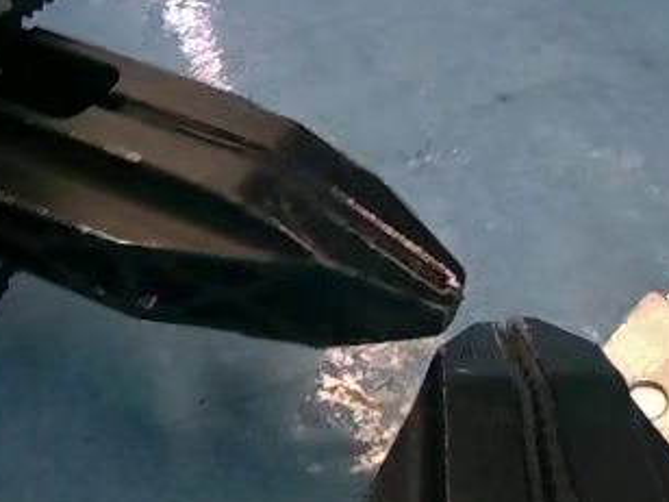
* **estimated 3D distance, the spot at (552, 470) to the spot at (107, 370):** 4.8 in.
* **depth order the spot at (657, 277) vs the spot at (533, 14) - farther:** The spot at (533, 14).
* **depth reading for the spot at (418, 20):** 9.3 in.
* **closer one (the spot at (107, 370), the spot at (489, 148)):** The spot at (107, 370).
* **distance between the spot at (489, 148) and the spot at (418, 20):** 2.2 in.
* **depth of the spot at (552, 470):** 2.7 in.
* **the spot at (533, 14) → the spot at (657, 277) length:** 3.7 in.
